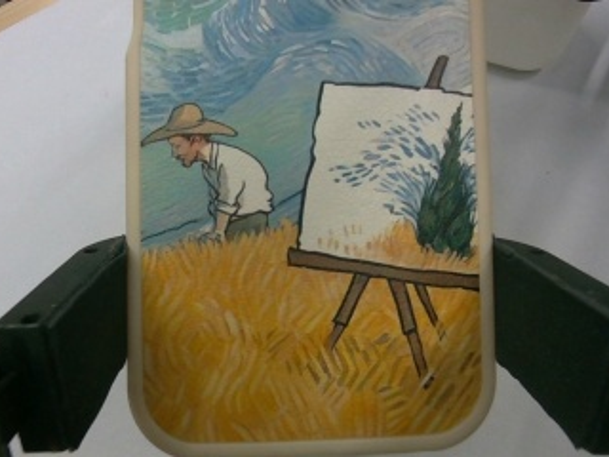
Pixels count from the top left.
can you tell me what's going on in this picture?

a gripper's two dark jaws are on either side of a flat case with a painted scene on it, over a pale surface.

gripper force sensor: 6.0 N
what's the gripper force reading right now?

6.0 N

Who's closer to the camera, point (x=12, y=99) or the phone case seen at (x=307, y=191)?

The phone case seen at (x=307, y=191)

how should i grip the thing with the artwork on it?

hold it gently by its side edges so the printed picture doesn't get scratched.

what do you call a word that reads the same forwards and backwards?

a palindrome

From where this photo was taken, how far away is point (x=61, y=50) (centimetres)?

About 30.3 centimeters

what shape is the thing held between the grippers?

a rectangle with rounded corners

